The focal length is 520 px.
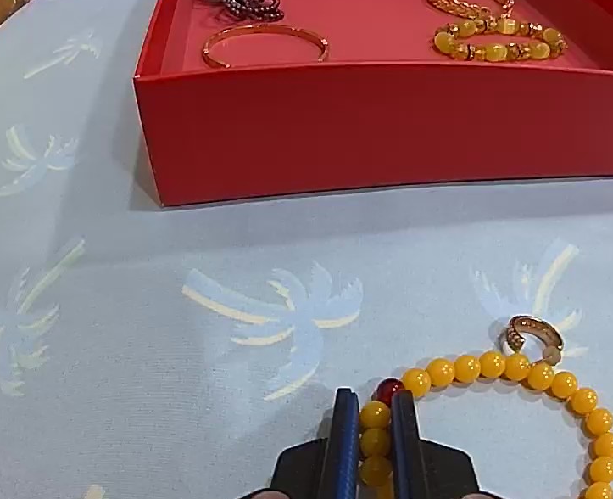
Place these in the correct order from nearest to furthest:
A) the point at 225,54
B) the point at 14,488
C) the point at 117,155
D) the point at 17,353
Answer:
1. the point at 14,488
2. the point at 17,353
3. the point at 117,155
4. the point at 225,54

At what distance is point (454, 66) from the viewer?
0.14 m

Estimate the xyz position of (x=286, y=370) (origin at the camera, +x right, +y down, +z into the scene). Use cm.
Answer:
(-0.6, 3.1, 13.4)

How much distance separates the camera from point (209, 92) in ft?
0.46

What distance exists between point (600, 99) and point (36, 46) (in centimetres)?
28.9

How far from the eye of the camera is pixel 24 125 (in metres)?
0.21

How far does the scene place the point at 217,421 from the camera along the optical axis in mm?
124

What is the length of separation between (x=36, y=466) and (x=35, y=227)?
0.281ft

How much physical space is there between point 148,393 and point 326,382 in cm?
4.7

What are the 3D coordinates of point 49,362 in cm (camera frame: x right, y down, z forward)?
(-7.3, 3.1, 13.3)

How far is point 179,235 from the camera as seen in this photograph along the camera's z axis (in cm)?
16.4

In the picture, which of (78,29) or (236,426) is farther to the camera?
(78,29)

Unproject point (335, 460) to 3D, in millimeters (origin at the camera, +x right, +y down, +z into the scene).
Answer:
(5, 39, 90)

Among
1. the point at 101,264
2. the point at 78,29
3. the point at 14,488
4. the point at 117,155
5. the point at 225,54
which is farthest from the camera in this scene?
the point at 78,29

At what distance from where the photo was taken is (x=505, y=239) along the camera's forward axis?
166 mm

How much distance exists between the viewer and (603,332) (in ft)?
0.47

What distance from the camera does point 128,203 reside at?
174mm

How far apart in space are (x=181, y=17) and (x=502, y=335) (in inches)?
7.98

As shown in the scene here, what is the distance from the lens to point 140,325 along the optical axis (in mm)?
142

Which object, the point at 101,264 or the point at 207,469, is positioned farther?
the point at 101,264

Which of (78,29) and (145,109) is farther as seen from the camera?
(78,29)

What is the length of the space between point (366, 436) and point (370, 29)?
0.22m

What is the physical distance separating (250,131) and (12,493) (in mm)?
121
